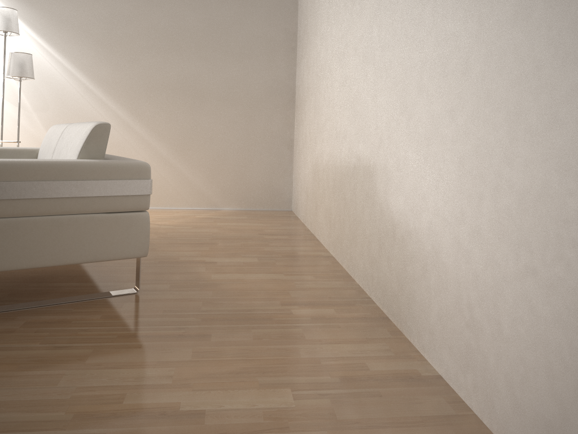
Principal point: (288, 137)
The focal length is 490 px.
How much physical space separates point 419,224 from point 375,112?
0.68 m

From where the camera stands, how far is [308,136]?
3979 millimetres

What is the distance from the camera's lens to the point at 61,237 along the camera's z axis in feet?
6.08

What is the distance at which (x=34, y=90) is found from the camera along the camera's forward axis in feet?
14.8

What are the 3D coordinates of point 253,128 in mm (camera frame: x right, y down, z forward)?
(-339, -89, 4753)

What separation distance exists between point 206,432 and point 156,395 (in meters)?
0.22

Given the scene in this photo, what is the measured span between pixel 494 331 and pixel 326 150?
2.11 metres

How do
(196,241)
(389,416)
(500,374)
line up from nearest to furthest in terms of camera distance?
(500,374) < (389,416) < (196,241)

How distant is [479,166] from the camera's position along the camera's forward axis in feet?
4.21

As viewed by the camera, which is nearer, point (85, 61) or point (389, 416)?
point (389, 416)

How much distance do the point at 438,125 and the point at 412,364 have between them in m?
0.75

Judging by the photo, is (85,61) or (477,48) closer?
(477,48)

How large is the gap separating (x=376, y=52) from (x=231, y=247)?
1.58 meters

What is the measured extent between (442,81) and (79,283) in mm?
1804

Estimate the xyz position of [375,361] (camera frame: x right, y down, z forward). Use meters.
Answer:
(0.27, 0.70, 1.55)

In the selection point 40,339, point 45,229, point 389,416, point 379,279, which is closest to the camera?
point 389,416

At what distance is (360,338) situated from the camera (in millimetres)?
1722

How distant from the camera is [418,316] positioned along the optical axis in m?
1.65

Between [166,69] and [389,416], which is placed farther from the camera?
[166,69]

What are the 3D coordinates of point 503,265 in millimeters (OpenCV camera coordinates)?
(503, 300, 1161)

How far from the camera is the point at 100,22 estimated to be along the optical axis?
4.58 metres

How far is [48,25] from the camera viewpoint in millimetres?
4518

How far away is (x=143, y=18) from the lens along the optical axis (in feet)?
15.2
